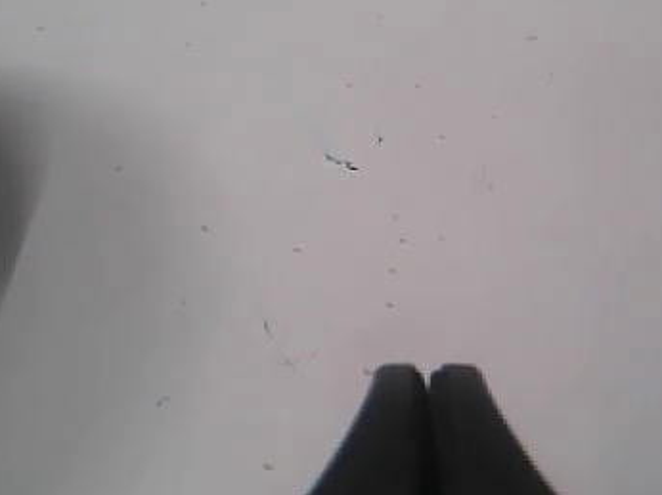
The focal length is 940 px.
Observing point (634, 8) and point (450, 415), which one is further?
point (634, 8)

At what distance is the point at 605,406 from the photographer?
0.251m

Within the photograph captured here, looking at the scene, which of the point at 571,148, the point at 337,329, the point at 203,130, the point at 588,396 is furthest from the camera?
the point at 203,130

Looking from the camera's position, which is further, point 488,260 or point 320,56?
point 320,56

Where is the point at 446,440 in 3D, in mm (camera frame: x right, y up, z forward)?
(12, -19, 95)

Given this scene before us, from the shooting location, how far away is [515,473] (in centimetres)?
8.9

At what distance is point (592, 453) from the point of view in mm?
243

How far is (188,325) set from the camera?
11.34 inches

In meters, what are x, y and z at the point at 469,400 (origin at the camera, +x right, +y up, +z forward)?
(0.015, -0.017, 0.105)

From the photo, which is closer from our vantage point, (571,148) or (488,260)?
(488,260)

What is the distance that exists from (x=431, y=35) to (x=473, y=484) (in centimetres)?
29.8

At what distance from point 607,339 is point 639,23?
149 millimetres

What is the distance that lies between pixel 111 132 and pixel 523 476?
0.939 feet

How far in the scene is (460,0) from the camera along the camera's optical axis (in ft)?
1.238

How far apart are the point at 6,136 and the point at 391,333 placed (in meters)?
0.171

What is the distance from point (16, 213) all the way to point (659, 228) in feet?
0.695

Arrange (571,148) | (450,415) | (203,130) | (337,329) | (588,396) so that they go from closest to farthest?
(450,415) → (588,396) → (337,329) → (571,148) → (203,130)

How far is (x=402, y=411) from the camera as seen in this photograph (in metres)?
0.102

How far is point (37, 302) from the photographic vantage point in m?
0.302

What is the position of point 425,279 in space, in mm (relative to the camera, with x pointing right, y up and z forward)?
(29, -10, 287)

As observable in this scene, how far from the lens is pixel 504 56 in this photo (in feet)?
1.151

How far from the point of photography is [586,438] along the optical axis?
246 mm
